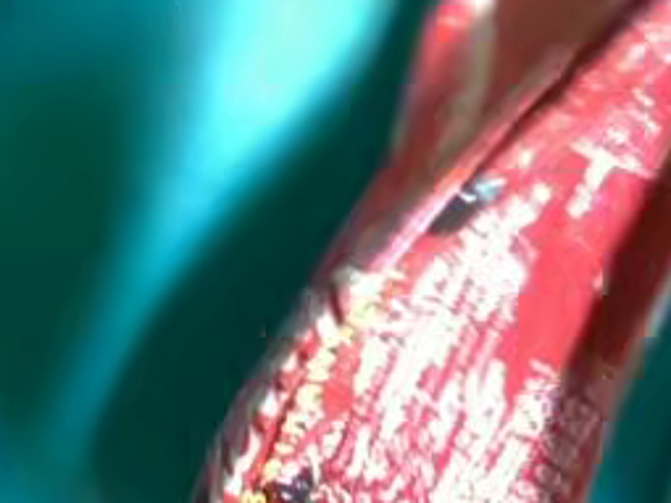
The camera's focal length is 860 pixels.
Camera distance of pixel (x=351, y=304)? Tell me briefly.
Roughly 113 mm from the viewpoint.
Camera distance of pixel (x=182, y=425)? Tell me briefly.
The camera is 121 mm from pixel (x=182, y=425).
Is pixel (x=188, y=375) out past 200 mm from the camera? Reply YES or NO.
NO
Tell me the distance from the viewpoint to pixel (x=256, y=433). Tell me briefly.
The depth is 113 mm.
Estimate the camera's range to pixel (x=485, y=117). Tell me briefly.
About 115 mm.
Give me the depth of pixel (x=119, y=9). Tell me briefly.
Pixel (x=119, y=9) sits about 104 mm away.
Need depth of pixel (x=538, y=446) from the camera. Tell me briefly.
130 mm or so.
